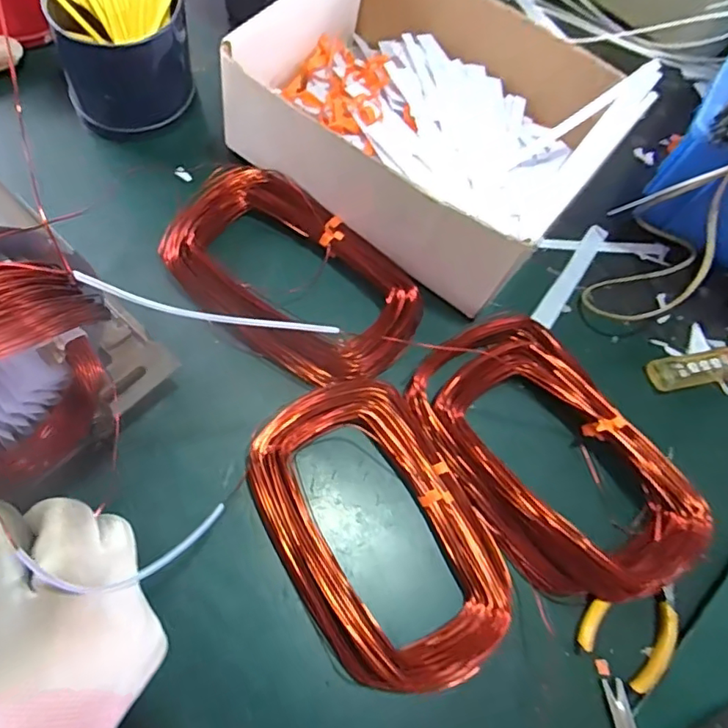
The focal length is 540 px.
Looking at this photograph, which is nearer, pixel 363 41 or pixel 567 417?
pixel 567 417

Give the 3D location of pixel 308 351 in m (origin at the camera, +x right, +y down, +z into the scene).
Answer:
(-0.042, -0.006, 0.359)

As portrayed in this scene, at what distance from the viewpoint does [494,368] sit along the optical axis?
0.374 metres

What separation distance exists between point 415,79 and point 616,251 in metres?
0.203

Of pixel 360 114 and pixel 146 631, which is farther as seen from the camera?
pixel 360 114

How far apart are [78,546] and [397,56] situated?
1.429 ft

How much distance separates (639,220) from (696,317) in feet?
0.280

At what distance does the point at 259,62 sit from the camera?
0.405 m

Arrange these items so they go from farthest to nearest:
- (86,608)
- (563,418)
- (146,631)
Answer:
1. (563,418)
2. (146,631)
3. (86,608)

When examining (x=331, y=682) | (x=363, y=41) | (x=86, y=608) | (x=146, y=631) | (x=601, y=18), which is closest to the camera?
(x=86, y=608)

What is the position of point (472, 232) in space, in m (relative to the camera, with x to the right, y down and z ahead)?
(0.059, -0.076, 0.353)

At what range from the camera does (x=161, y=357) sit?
0.317 metres

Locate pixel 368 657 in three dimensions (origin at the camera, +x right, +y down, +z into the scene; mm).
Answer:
(-1, 164, 286)

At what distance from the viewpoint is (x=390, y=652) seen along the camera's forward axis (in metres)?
0.288

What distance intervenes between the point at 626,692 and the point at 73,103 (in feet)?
1.847

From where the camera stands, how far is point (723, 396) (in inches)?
16.73

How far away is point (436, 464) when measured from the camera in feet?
1.114

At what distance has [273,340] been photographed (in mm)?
360

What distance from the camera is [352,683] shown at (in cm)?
28.3

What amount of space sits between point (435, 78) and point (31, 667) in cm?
46.9

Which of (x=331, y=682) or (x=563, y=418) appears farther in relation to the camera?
(x=563, y=418)

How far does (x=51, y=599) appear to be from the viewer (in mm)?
182

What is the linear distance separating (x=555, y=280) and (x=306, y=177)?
0.653 feet
